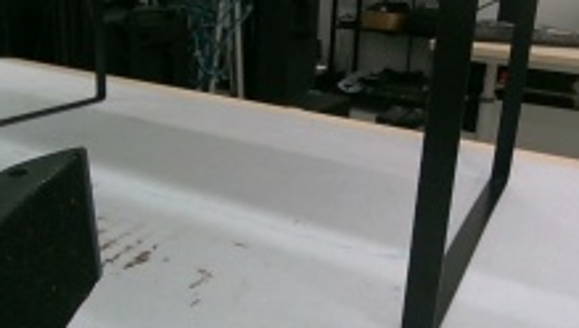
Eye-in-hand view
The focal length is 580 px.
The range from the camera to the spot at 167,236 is 29 centimetres.
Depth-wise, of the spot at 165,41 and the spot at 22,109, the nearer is the spot at 22,109.
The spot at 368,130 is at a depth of 48 centimetres.
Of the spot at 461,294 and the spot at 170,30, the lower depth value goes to the spot at 461,294.
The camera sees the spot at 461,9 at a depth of 17 centimetres.
